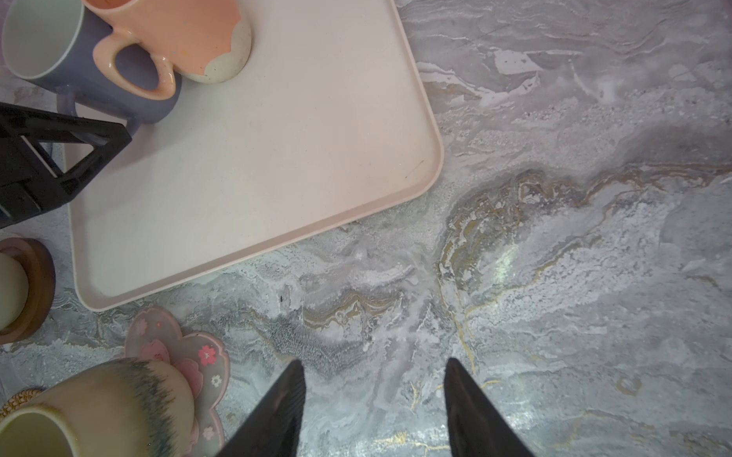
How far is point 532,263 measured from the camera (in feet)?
0.638

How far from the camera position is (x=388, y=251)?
22.0 cm

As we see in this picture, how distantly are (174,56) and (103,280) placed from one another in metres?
0.226

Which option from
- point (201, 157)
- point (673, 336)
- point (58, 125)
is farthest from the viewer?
point (201, 157)

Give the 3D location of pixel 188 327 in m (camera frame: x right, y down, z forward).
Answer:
(-0.169, 0.088, 0.259)

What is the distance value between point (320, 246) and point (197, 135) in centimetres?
17.2

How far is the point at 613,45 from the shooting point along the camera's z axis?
194 millimetres

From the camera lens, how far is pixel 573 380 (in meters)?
0.183

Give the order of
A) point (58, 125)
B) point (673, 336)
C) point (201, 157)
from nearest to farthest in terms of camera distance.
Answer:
point (673, 336), point (58, 125), point (201, 157)

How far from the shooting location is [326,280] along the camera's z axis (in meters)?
0.231

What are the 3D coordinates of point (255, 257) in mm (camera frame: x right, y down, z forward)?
(-102, 25, 248)

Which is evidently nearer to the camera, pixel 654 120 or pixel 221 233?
pixel 654 120

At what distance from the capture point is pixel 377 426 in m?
0.210

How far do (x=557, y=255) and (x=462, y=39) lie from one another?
18.2 cm

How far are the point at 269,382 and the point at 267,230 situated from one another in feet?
0.410

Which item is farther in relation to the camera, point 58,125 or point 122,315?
point 122,315

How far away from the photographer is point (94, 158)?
217 millimetres

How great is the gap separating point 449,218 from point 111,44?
0.905ft

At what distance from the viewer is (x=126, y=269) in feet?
0.911

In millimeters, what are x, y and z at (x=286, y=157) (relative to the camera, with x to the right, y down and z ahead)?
(-73, -62, 246)

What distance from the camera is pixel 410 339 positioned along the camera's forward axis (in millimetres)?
210

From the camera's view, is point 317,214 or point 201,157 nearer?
point 317,214

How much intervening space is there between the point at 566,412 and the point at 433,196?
170mm
